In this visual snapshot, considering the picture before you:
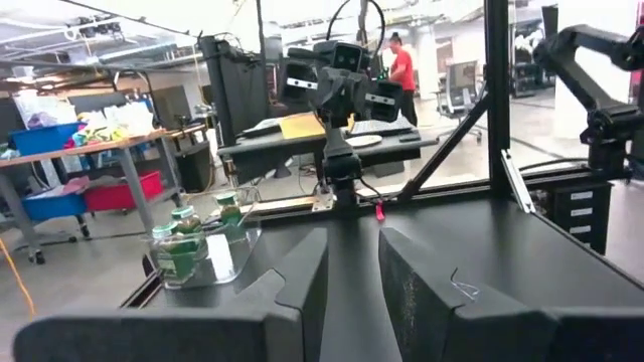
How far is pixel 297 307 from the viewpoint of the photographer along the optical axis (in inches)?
2.26

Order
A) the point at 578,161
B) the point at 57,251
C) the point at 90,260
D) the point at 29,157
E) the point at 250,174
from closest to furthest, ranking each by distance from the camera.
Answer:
the point at 578,161, the point at 250,174, the point at 29,157, the point at 90,260, the point at 57,251

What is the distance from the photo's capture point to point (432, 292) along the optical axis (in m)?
0.065

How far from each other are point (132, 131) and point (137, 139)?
17.1cm

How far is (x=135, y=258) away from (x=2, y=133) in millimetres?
2191

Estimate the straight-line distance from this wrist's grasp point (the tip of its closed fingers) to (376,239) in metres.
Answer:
0.548

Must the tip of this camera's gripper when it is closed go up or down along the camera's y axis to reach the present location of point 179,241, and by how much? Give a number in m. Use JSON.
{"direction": "down", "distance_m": 0.080}

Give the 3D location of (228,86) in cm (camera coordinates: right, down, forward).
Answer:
(-36.0, -36.5, 121.9)

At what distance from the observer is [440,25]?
450.7cm

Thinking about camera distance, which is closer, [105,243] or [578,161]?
[578,161]

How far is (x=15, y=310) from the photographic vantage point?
7.619ft

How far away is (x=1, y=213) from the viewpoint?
9.969 feet

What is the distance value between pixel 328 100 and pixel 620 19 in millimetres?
4045

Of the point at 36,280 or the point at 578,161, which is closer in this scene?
the point at 578,161

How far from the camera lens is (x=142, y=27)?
4.628 m

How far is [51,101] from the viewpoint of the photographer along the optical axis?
290.2cm

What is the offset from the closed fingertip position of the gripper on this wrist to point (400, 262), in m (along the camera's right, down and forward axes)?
(0.009, 0.001, -0.028)

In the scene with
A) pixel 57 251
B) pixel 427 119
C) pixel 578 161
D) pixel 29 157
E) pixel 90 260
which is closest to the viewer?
pixel 578 161

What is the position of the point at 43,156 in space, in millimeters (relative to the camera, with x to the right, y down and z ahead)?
(-2256, -223, 2586)

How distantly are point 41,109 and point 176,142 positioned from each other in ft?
6.261

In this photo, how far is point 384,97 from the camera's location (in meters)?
0.514

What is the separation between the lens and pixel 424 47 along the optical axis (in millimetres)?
4523

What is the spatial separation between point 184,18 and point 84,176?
2.528 metres

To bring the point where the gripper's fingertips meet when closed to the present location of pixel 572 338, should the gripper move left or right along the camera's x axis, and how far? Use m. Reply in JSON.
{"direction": "right", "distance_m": 0.017}

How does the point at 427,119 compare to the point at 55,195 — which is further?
the point at 427,119

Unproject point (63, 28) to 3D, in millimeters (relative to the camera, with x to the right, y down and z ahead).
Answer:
(-3498, -2086, 4321)

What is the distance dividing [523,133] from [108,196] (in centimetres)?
494.6
